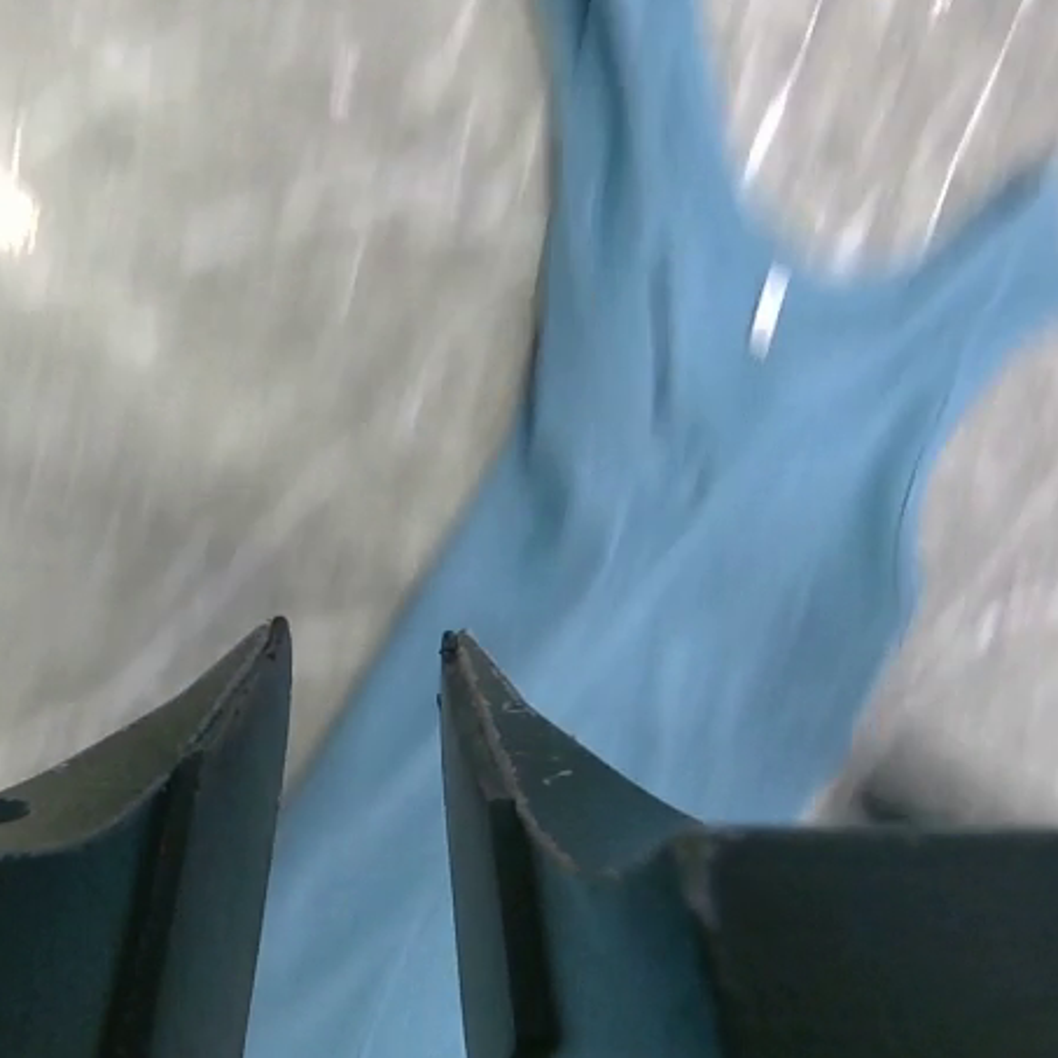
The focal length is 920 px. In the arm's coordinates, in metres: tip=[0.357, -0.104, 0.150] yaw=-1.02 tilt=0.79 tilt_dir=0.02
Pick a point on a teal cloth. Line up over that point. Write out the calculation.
Teal cloth: pixel (676, 559)
Spot straight below the gripper: (169, 507)
Gap right in the image ≈ 0.193 m
Gap up in the image ≈ -0.034 m
Image right, in the arm's axes = (cos(yaw), sin(yaw)) = (cos(-1.02), sin(-1.02)) = (0.523, -0.852)
Image up, in the arm's axes = (-sin(yaw), cos(yaw)) = (0.852, 0.523)
Move = gap right × image right + gap up × image up = 0.193 × (0.523, -0.852) + (-0.034) × (0.852, 0.523) = (0.072, -0.182) m
Target = tip + move = (0.357, -0.104) + (0.072, -0.182) = (0.429, -0.286) m
Length of the move = √(0.072² + (-0.182)²) = 0.196 m
Lined up before the move (within 0.02 m)? 0.196 ≥ 0.02, so no
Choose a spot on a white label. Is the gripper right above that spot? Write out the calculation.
White label: pixel (764, 323)
Spot straight below the gripper: (169, 507)
Gap right in the image ≈ 0.225 m
Gap up in the image ≈ 0.057 m
Image right, in the arm's axes = (cos(yaw), sin(yaw)) = (cos(-1.02), sin(-1.02)) = (0.523, -0.852)
Image up, in the arm's axes = (-sin(yaw), cos(yaw)) = (0.852, 0.523)
Move = gap right × image right + gap up × image up = 0.225 × (0.523, -0.852) + 0.057 × (0.852, 0.523) = (0.166, -0.162) m
Target = tip + move = (0.357, -0.104) + (0.166, -0.162) = (0.523, -0.266) m
Length of the move = √(0.166² + (-0.162)²) = 0.232 m
Lined up (within 0.02 m)? 0.232 ≥ 0.02, so no
